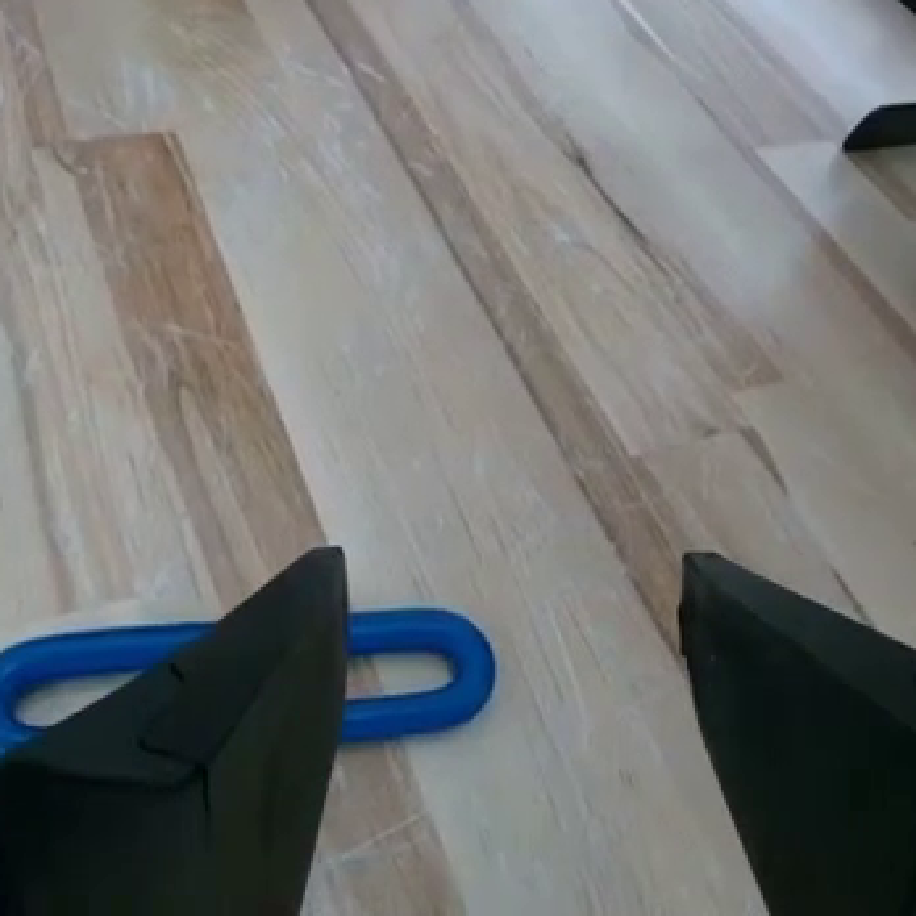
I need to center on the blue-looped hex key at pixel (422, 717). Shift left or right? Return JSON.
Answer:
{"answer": "left"}
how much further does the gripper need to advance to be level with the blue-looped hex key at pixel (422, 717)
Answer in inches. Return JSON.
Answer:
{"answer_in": 1.8}
